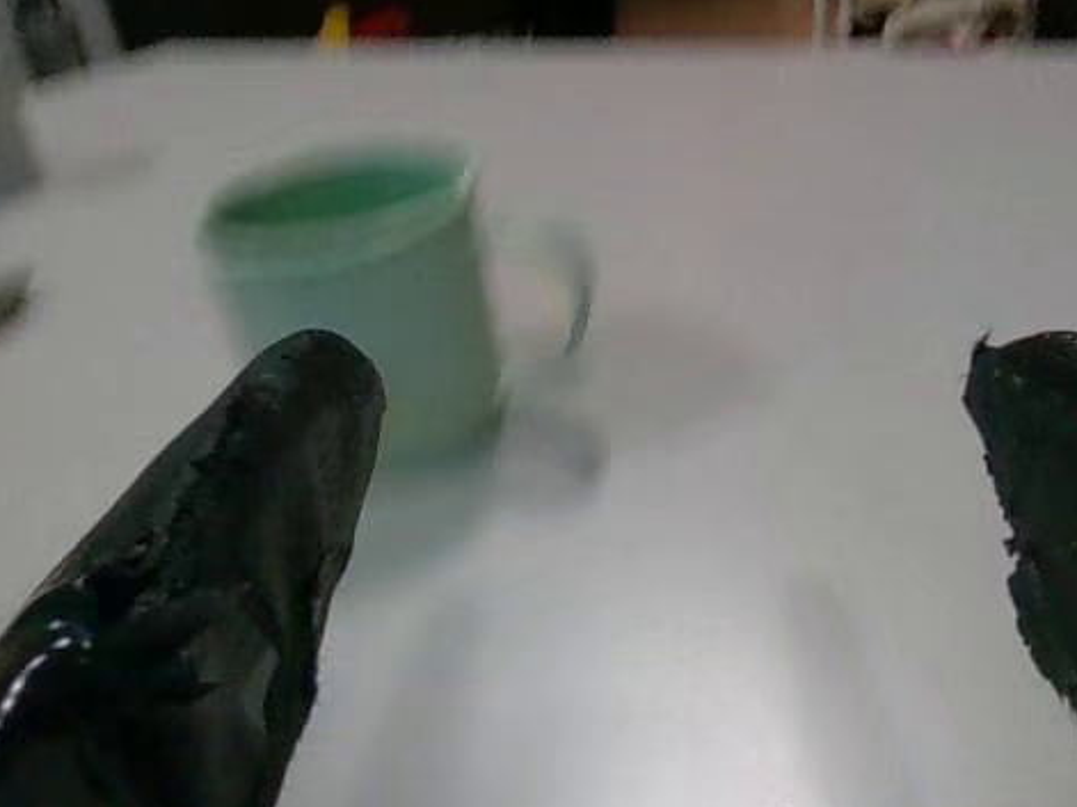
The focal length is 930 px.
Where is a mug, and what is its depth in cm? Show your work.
Position in the image: (360, 245)
Opposite edges: (234, 326), (483, 290)
Span in the image = √((483 − 234)² + (326 − 290)²) = 252 px
Real span ≈ 6.9 cm
Depth = focal length × real span / span in the image = 930 × 6.9 / 252 = 25.5 cm
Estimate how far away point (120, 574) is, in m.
0.06
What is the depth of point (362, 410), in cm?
9.6
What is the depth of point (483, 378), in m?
0.28
